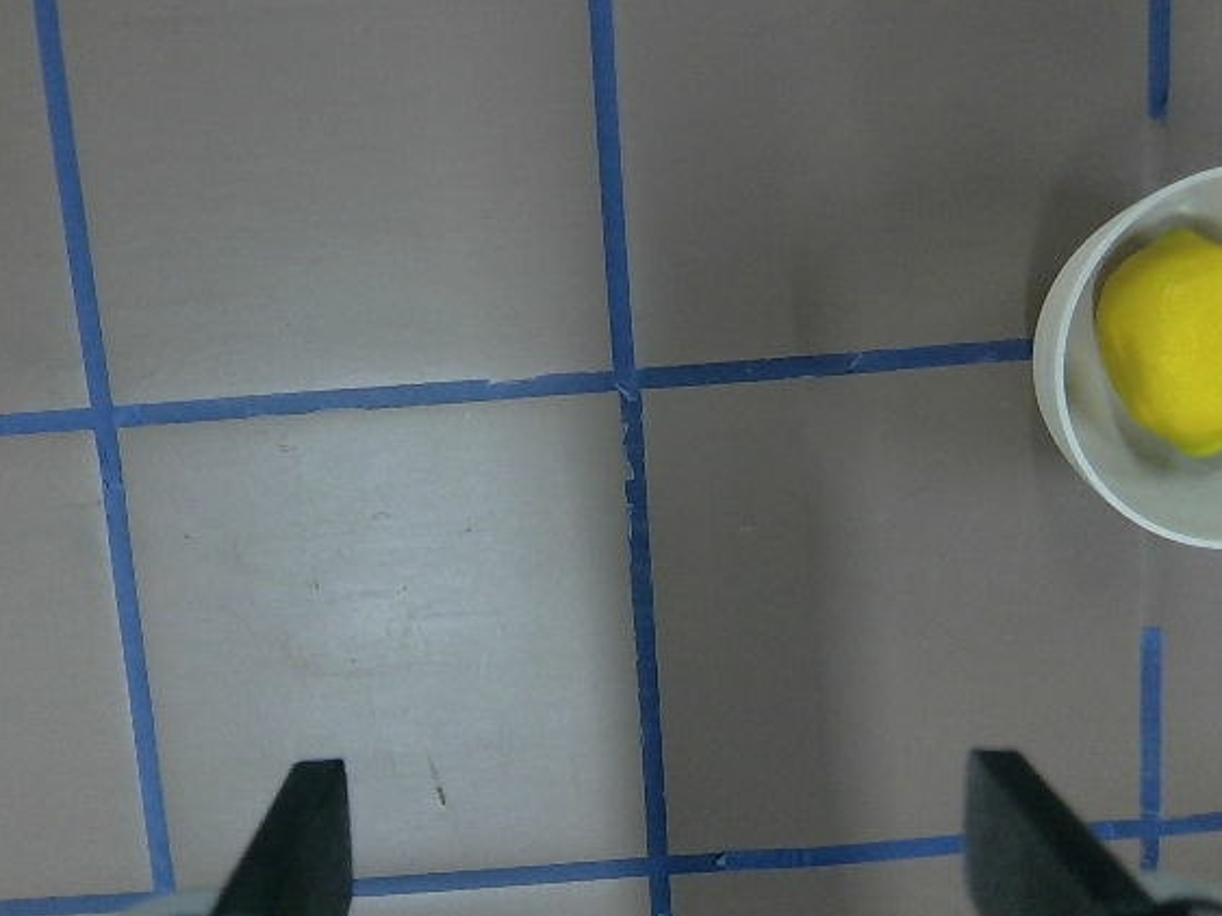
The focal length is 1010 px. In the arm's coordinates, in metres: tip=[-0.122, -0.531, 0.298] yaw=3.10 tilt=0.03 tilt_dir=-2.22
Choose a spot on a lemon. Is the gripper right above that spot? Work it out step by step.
Lemon: pixel (1181, 335)
Going straight down, the gripper lands at: (594, 478)
Gap right in the picture ≈ 0.235 m
Gap up in the picture ≈ 0.062 m
Picture right, in the arm's axes = (cos(yaw), sin(yaw)) = (cos(3.10), sin(3.10)) = (-0.999, 0.042)
Picture up, in the arm's axes = (-sin(yaw), cos(yaw)) = (-0.042, -0.999)
Move = gap right × picture right + gap up × picture up = 0.235 × (-0.999, 0.042) + 0.062 × (-0.042, -0.999) = (-0.237, -0.052) m
Goal = tip + move = (-0.122, -0.531) + (-0.237, -0.052) = (-0.359, -0.583) m
Length of the move = √((-0.237)² + (-0.052)²) = 0.243 m
Lined up (within 0.02 m)? 0.243 ≥ 0.02, so no
